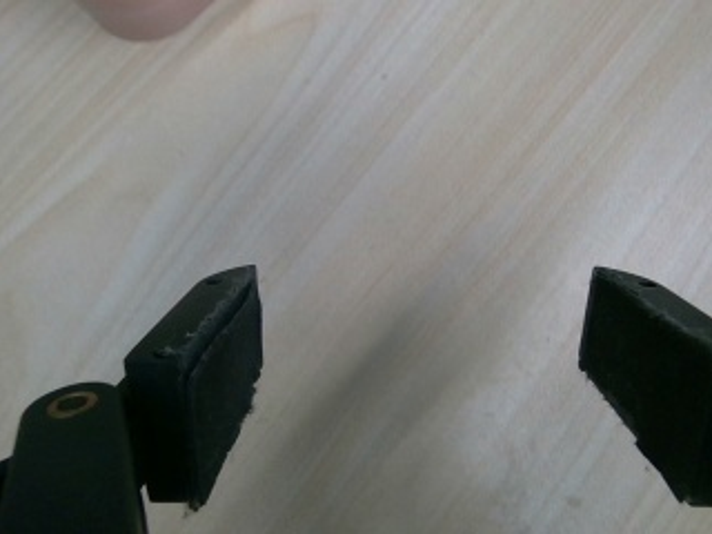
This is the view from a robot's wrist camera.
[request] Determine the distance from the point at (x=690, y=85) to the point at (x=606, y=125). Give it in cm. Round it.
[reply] 3 cm
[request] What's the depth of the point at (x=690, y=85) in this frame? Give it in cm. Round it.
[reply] 15 cm
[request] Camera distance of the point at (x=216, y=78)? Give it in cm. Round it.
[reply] 16 cm
